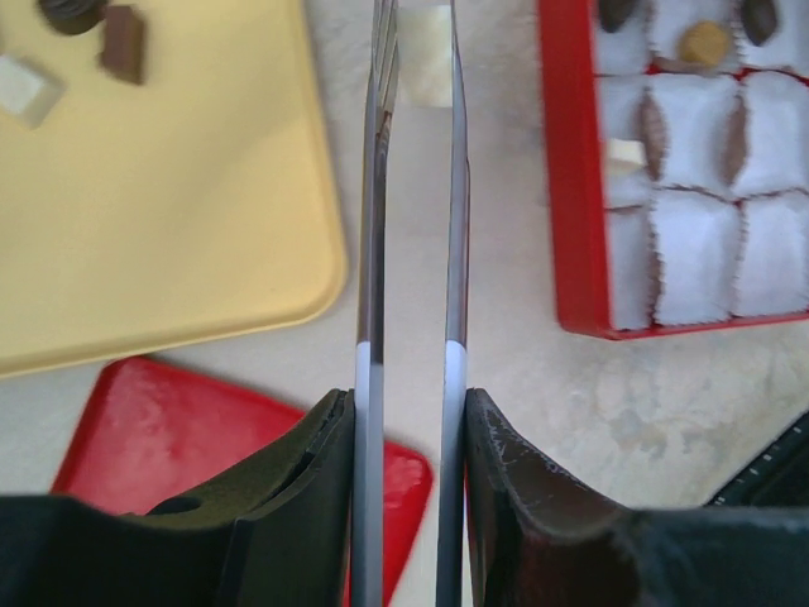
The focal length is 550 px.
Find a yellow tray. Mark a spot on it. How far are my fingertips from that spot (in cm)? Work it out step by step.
Where the fingertips would meet: at (411, 400), depth ≈ 14.8 cm
Yellow tray: at (118, 233), depth ≈ 29.7 cm
Ahead = object depth - fingertip depth = 29.7 - 14.8 = 14.9 cm
Right of the fingertips ≈ -17.0 cm
Down from the fingertips ≈ -6.6 cm
Total distance = sqrt(ahead^2 + right^2 + down^2) = sqrt(14.9^2 + (-17.0)^2 + (-6.6)^2) = 23.5 cm
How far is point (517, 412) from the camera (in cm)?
35.7
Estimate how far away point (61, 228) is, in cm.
29.0
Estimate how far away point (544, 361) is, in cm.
36.0
